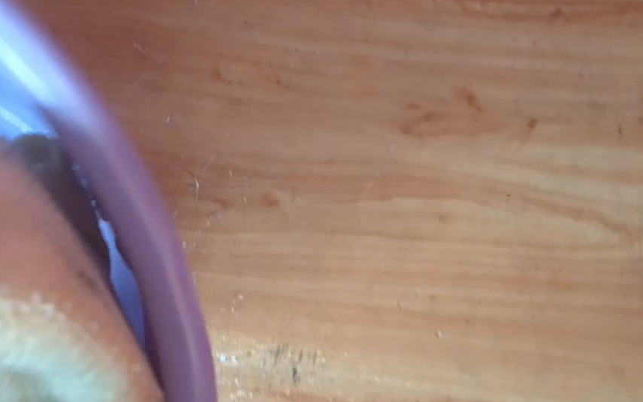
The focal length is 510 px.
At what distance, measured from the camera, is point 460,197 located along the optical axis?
1.177ft

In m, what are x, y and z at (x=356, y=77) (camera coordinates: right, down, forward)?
(0.017, -0.073, 0.353)

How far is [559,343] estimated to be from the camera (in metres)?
0.361

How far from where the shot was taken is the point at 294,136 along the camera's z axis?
0.335 m

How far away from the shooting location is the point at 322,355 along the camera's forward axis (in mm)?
318

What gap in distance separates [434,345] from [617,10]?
0.766 ft

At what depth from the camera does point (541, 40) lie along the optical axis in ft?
1.281

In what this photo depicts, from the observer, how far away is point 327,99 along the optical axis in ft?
1.133

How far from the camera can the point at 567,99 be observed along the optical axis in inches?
15.30

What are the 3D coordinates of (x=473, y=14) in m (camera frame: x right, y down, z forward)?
(0.088, -0.110, 0.381)

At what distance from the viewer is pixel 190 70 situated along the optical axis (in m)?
0.323

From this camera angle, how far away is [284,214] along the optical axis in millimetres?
325

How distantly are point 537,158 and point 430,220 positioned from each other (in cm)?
7.7

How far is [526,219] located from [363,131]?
11.1cm

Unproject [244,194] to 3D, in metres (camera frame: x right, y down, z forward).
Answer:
(-0.049, -0.004, 0.320)

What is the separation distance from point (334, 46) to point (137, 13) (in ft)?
0.425

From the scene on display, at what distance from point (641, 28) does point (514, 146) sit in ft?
0.362

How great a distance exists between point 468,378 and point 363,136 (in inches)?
5.92
